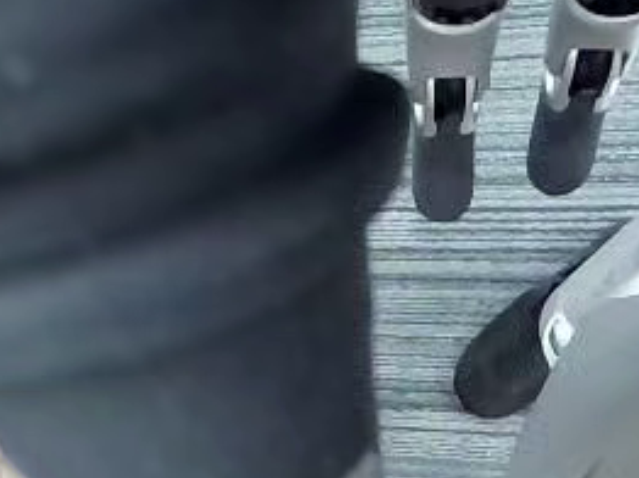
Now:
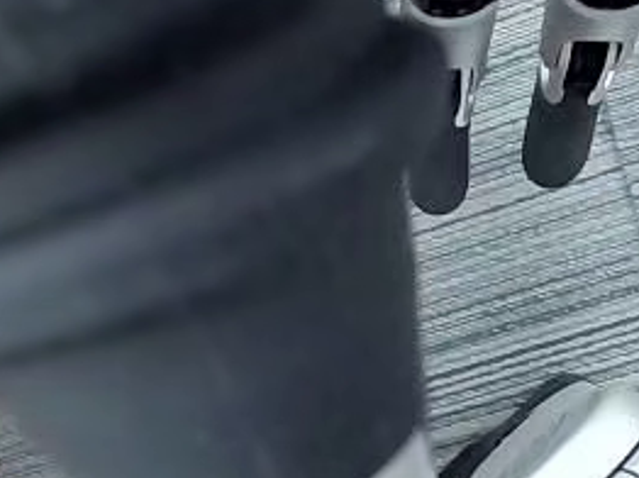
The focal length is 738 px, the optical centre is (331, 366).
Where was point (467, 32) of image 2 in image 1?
on the gripper
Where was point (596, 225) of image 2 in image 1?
out of view
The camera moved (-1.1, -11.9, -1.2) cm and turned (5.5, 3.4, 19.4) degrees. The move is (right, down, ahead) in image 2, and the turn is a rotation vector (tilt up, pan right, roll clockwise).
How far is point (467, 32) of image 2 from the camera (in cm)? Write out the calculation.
Same point in image 1: it moves with the camera, so can't triangulate
Depth ≈ 14.6 cm
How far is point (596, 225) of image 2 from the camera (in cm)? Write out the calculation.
Same point in image 1: out of view, so can't triangulate
Depth ≈ 58.2 cm
